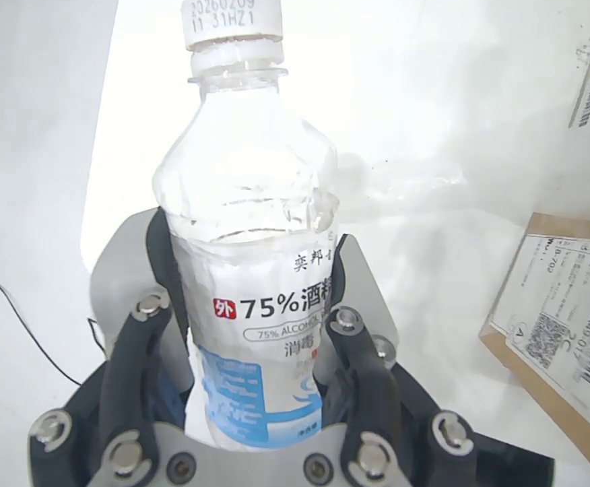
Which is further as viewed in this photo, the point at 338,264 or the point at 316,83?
the point at 316,83

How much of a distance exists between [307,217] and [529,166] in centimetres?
24.6

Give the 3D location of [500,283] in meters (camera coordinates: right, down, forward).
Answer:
(0.165, 0.032, 0.276)

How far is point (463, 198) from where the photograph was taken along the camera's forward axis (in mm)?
271

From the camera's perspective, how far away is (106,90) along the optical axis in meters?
0.301

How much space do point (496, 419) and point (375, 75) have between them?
0.311 metres

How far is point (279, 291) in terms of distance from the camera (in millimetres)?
99

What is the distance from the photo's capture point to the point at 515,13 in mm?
246

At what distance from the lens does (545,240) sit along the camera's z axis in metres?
0.238

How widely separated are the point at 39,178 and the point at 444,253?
50.61 inches

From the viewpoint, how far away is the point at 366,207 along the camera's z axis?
0.932 ft

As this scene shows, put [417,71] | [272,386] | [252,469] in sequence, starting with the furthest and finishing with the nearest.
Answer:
[417,71] > [272,386] > [252,469]

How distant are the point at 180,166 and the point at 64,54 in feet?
4.163

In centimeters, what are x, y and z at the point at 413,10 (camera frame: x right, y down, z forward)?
(9.4, -18.4, 25.7)

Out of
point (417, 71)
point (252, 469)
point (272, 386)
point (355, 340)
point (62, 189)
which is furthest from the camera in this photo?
point (62, 189)

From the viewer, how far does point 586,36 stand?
9.47 inches

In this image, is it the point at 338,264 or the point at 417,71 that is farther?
the point at 417,71

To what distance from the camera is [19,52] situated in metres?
0.961

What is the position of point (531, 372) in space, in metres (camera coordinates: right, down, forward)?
(0.142, 0.078, 0.204)

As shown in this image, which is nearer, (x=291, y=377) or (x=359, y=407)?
(x=359, y=407)

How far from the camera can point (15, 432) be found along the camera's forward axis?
1.184m

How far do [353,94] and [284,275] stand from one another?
0.227 m
